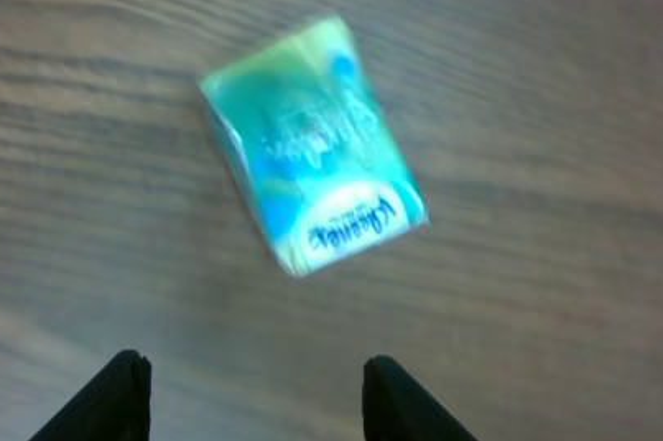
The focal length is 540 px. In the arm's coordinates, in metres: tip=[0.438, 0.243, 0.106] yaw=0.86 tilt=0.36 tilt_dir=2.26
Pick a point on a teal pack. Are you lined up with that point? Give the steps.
Teal pack: pixel (328, 186)
Spot straight below the gripper: (253, 257)
Gap right in the image ≈ 0.022 m
Gap up in the image ≈ 0.028 m
Image right, in the arm's axes = (cos(yaw), sin(yaw)) = (cos(0.86), sin(0.86)) = (0.652, 0.758)
Image up, in the arm's axes = (-sin(yaw), cos(yaw)) = (-0.758, 0.652)
Move = gap right × image right + gap up × image up = 0.022 × (0.652, 0.758) + 0.028 × (-0.758, 0.652) = (-0.007, 0.035) m
Goal = tip + move = (0.438, 0.243) + (-0.007, 0.035) = (0.431, 0.278) m
Distance to move = √((-0.007)² + 0.035²) = 0.036 m
Lined up (within 0.02 m)? 0.036 ≥ 0.02, so no
